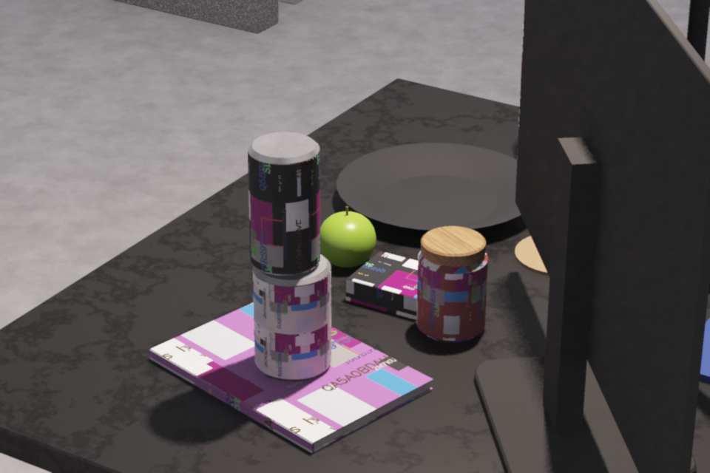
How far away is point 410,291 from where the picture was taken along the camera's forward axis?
1.926 meters

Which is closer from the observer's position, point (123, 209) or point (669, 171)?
point (669, 171)

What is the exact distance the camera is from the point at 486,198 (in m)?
2.172

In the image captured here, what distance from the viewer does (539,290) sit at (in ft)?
6.506

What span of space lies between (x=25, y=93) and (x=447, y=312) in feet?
8.407

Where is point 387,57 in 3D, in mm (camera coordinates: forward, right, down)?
(4460, 78, -425)

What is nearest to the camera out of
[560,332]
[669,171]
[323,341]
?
[669,171]

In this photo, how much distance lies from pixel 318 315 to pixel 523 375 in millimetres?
210

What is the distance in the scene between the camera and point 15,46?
4.509 metres

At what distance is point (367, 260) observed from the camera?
2.043 m

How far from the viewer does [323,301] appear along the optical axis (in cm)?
176.9

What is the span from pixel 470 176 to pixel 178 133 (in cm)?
191.3

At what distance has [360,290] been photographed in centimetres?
194.6

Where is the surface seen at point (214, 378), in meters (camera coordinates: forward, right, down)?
(1.800, -0.134, 0.136)

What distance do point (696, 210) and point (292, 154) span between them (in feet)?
1.561

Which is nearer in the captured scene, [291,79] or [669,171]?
[669,171]

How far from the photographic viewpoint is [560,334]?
167.6cm

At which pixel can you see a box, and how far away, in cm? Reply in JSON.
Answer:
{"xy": [385, 284], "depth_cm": 193.8}
